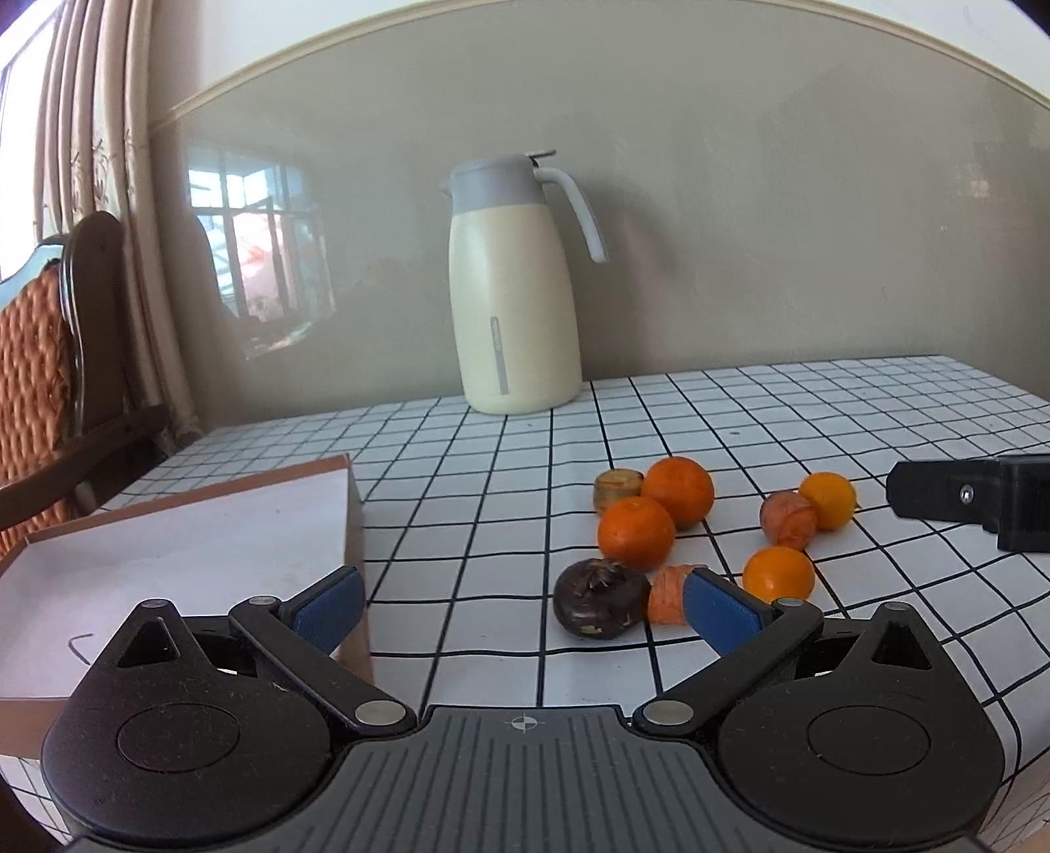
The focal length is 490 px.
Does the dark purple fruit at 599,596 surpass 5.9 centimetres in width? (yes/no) no
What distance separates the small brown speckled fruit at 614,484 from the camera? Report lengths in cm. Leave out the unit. 28.9
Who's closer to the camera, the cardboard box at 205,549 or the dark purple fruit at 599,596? dark purple fruit
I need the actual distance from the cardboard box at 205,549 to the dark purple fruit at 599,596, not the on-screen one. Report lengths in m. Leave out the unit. 0.284
